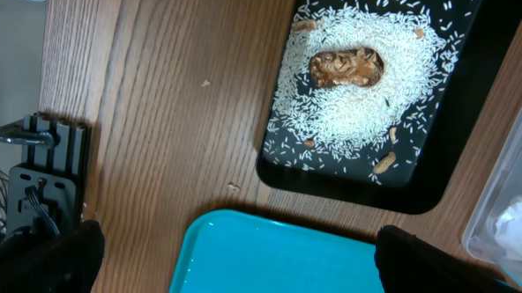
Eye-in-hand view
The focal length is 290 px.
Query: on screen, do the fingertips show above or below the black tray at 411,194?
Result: Below
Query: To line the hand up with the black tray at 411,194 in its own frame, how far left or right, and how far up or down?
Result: 18.4cm right, 12.0cm down
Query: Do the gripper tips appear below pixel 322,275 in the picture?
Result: No
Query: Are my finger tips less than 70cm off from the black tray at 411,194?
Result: Yes
